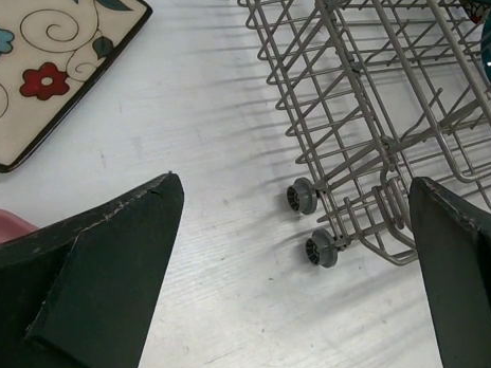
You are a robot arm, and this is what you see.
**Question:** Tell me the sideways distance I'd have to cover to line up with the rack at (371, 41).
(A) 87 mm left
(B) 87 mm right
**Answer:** B

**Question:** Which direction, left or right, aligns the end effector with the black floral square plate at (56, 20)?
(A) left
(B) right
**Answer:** A

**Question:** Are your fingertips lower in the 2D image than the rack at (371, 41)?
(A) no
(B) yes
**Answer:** B

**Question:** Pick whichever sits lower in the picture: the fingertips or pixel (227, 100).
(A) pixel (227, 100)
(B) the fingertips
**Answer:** B

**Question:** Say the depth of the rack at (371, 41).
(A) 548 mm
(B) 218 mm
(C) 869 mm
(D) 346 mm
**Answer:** A

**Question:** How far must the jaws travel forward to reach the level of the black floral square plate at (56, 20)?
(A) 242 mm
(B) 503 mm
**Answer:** A

